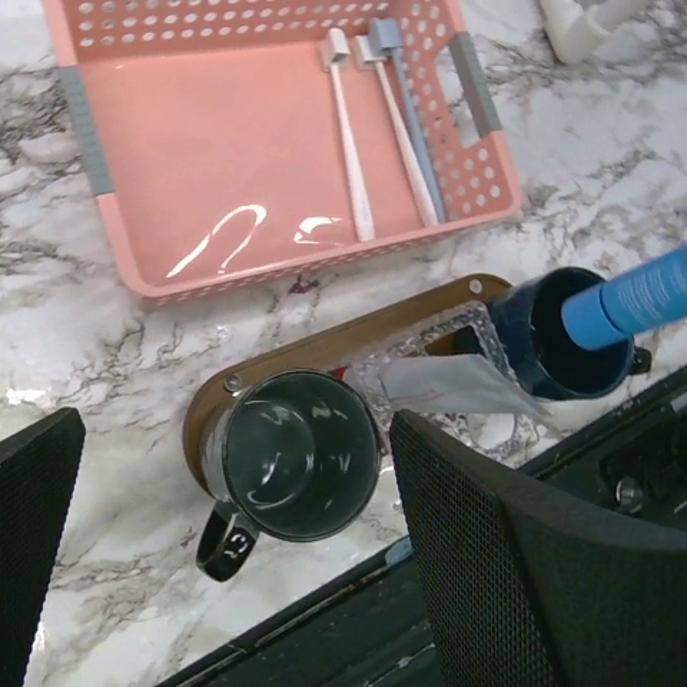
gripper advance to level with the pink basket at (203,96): 34.9 cm
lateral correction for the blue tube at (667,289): right
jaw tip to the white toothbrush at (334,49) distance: 40.3 cm
